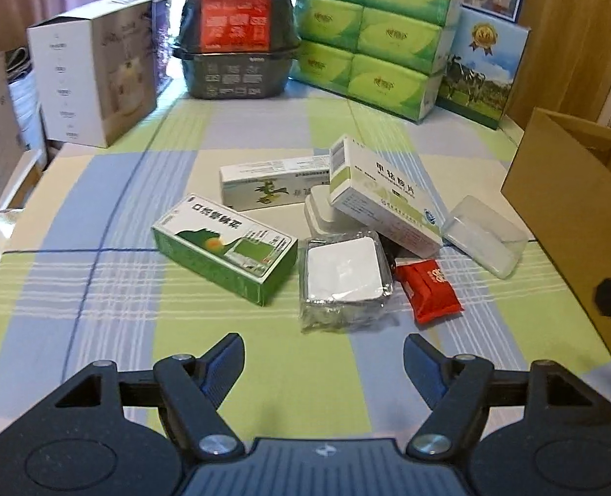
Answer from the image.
Depth comparison of the point at (x=150, y=139) and the checked tablecloth @ (x=103, y=293): the farther is the point at (x=150, y=139).
The range from the camera to the point at (x=281, y=156) is 43.9 centimeters.
The distance between the lens and the point at (x=313, y=67) is 58.9 centimeters.
Of the point at (x=91, y=218) and the point at (x=191, y=24), the one in front from the camera's view is the point at (x=91, y=218).
Measured from the camera, the closer of the point at (x=146, y=9) and the point at (x=500, y=337) is the point at (x=500, y=337).
A string stretched from the point at (x=313, y=67) to the checked tablecloth @ (x=103, y=293) would measure 50.8 centimeters.
